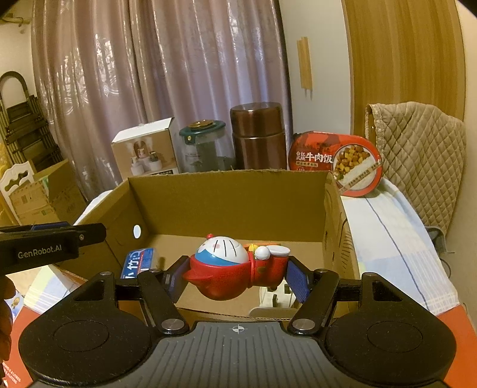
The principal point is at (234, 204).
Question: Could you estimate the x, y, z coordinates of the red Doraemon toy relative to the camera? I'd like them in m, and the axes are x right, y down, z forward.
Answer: -0.007, 0.034, 0.118

